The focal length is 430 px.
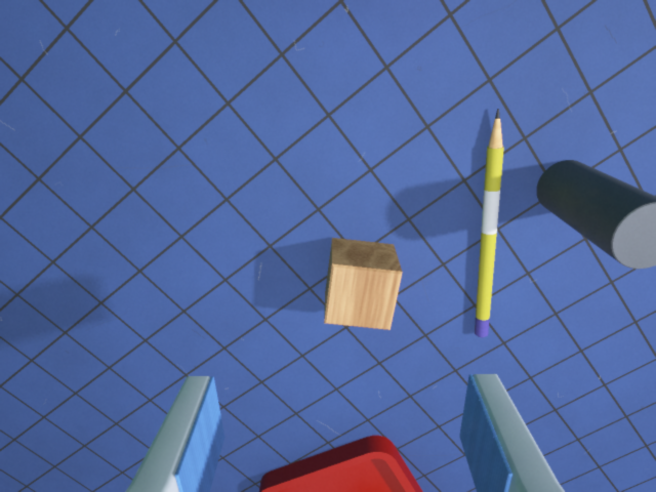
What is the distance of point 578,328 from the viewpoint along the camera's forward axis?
241 mm

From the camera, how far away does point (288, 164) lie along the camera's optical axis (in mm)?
204

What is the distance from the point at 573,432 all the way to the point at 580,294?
0.103m

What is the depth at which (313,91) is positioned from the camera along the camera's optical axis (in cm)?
19.1

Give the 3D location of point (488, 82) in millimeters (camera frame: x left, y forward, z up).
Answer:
(-70, 188, 72)

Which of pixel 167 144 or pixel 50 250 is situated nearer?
pixel 167 144

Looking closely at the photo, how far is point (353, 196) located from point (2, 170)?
170mm

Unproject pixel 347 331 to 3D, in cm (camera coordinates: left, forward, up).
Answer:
(-1.1, 24.4, -4.9)

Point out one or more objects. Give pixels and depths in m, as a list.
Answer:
- pen (489, 228): 0.209 m
- block (362, 284): 0.195 m
- cylinder (603, 210): 0.158 m

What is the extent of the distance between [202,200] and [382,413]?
170 mm

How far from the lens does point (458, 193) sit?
0.687 feet

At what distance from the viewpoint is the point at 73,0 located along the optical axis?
0.177 meters

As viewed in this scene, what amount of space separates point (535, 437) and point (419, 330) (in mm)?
116

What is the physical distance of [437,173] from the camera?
0.206 m

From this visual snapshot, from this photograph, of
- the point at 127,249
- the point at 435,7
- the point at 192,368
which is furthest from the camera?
the point at 192,368

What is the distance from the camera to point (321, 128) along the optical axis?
0.197m

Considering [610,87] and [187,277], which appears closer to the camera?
[610,87]

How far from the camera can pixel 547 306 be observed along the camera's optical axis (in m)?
0.236
